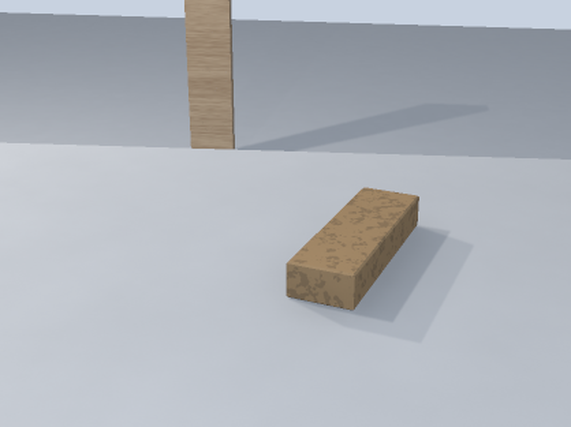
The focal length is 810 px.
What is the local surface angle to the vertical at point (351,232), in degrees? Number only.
90

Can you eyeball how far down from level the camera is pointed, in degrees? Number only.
23

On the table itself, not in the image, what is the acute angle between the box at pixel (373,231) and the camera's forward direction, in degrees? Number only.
24

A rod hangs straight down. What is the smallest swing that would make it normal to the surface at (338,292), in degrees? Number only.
90

